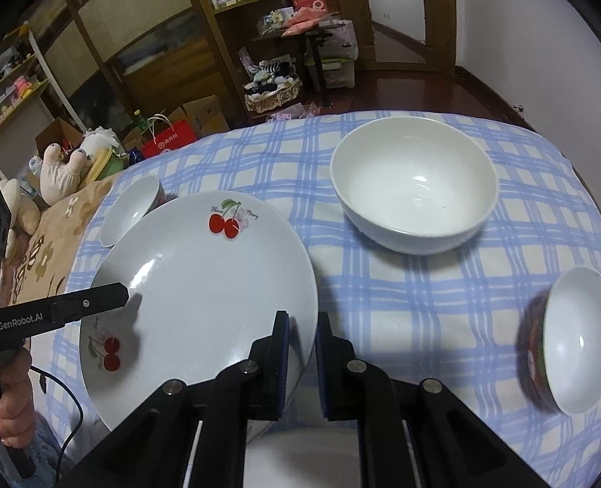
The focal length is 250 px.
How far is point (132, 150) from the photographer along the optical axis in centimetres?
85.0

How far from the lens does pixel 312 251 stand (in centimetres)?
20.4

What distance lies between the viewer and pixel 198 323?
0.15 m

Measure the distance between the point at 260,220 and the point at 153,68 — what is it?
59.44 inches

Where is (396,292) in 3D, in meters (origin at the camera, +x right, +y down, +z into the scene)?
(0.071, 0.035, 0.170)

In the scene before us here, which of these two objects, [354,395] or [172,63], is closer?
[354,395]

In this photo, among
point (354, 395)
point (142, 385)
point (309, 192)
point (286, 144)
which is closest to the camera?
point (354, 395)

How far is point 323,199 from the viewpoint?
24.0cm

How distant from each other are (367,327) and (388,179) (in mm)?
138

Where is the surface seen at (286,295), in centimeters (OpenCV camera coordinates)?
(-0.8, 2.9, 13.9)

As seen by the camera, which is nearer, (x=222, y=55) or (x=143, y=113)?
(x=222, y=55)

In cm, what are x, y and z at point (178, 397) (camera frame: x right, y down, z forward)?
(-3.7, 4.6, 5.8)

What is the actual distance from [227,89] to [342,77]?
65.8 cm

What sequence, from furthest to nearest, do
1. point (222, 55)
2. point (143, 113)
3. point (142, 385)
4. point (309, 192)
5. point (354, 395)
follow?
point (143, 113) > point (222, 55) > point (309, 192) > point (142, 385) > point (354, 395)

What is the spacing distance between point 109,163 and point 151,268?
33.11 inches

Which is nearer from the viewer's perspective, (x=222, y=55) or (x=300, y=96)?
(x=222, y=55)

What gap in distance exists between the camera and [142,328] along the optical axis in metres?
0.16

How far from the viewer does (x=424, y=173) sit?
20.6 cm

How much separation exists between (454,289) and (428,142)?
133mm

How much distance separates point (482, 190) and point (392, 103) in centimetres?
130.5

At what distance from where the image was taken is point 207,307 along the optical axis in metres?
0.16

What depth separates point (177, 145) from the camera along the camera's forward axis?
0.88 metres

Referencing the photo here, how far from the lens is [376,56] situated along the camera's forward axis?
1.36 meters
